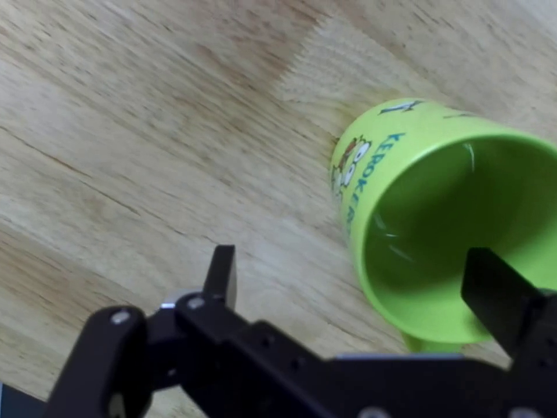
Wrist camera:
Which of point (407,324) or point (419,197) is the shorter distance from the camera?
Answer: Point (407,324)
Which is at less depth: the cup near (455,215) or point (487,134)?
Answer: Point (487,134)
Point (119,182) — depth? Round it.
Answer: Roughly 25cm
